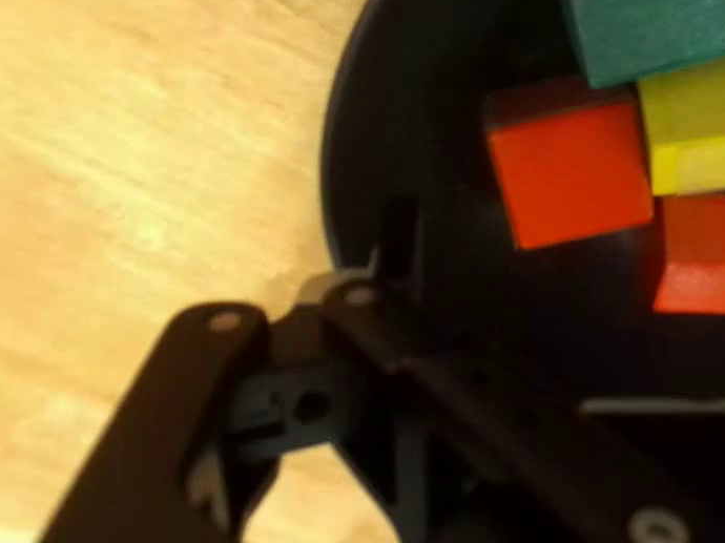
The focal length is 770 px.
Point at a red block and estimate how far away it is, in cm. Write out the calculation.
Pixel: (573, 169)
Endpoints: (553, 81), (587, 237)
Span in the image = sqrt((587 - 553)^2 + (237 - 81)^2) = 160 px
Actual span: about 4.2 cm
Distance from the camera = focal length * actual span / span in the image = 770 * 4.2 / 160 = 20.2 cm
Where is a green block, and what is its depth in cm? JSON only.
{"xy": [669, 6], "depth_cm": 16.2}
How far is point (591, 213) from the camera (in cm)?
20.1
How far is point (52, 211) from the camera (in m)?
0.238
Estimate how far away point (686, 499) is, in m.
0.071
